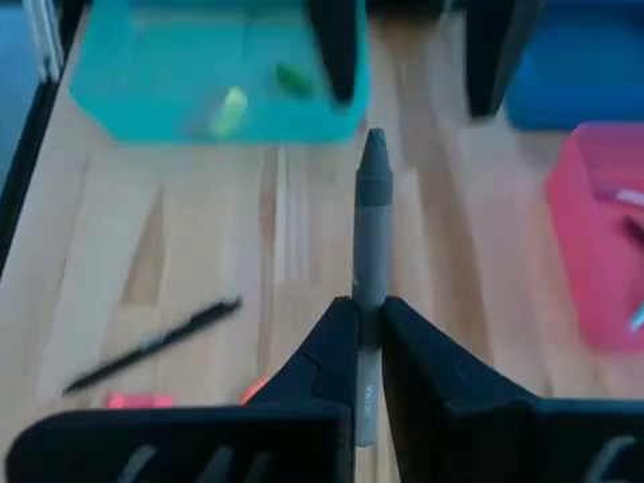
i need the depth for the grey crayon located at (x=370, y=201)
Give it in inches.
The camera sees the grey crayon located at (x=370, y=201) at a depth of 3.7 inches.
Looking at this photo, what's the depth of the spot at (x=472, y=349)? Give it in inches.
The camera is separated from the spot at (x=472, y=349) by 13.6 inches.
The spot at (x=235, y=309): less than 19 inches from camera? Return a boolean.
True
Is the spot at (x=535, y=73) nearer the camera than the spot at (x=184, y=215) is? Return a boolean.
False
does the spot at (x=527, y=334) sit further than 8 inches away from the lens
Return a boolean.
True
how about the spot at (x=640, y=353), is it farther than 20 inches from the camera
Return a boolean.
False
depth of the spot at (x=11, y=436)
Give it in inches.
The range from the camera to the spot at (x=11, y=436) is 12.3 inches.
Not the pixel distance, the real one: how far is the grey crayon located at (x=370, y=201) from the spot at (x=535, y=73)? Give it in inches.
Taking depth into account, the grey crayon located at (x=370, y=201) and the spot at (x=535, y=73) are 18.4 inches apart.
